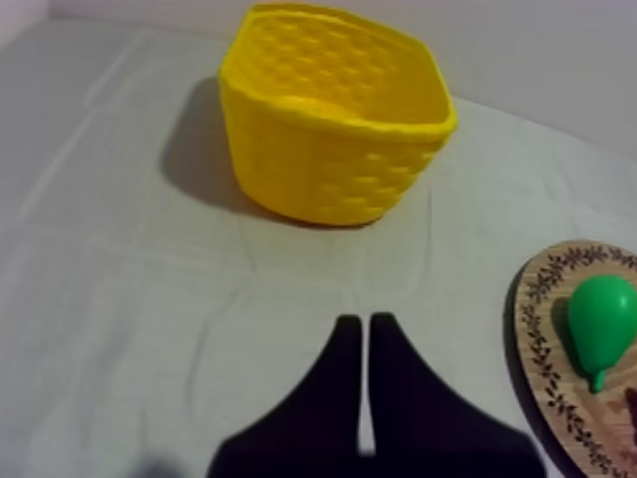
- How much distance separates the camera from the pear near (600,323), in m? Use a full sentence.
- Looking through the camera, the pear near (600,323) is about 0.341 metres away.
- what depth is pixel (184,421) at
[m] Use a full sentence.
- In camera coordinates, pixel (184,421) has a depth of 0.270 metres.
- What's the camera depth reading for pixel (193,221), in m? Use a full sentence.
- The distance from the camera to pixel (193,221) is 0.396 metres.
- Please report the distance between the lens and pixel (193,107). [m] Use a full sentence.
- The distance between the lens and pixel (193,107) is 0.528 metres.
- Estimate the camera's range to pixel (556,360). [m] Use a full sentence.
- Pixel (556,360) has a depth from the camera of 0.352 metres.
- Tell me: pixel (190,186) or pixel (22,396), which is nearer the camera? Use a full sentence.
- Depth-wise, of pixel (190,186) and pixel (22,396), the nearer is pixel (22,396).
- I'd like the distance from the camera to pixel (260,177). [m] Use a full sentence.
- Pixel (260,177) is at a depth of 0.390 metres.
